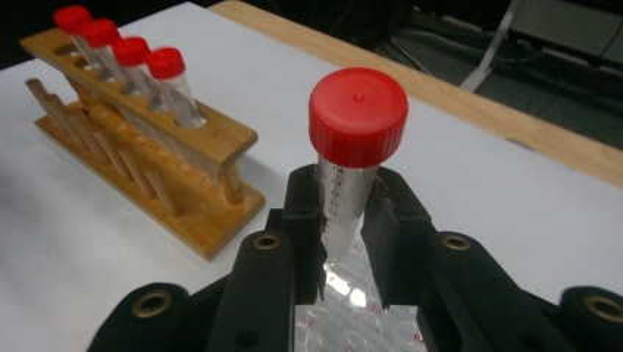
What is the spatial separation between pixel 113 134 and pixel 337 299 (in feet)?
0.897

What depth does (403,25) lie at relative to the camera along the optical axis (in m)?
1.839

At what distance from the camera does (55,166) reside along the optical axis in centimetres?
29.9

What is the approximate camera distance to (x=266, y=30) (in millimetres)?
532

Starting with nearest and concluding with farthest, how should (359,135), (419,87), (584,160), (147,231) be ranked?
1. (359,135)
2. (147,231)
3. (584,160)
4. (419,87)

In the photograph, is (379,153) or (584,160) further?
(584,160)

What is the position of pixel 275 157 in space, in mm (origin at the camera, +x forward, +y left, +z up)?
(319, 35, 18)

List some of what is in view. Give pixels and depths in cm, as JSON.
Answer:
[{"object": "red cap", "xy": [357, 115], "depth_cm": 6.4}]

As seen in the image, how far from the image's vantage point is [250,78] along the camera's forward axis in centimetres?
40.6

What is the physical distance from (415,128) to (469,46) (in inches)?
68.08

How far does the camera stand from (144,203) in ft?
0.850

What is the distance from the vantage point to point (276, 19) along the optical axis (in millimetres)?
562

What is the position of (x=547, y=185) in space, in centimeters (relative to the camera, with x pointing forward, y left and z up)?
(31.0, -23.1, -1.0)

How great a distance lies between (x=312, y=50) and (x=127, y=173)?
34.0 centimetres

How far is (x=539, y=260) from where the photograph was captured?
25.7 cm

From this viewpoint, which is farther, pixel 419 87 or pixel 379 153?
pixel 419 87

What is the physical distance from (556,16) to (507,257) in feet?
4.965

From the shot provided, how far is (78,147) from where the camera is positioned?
0.293 m
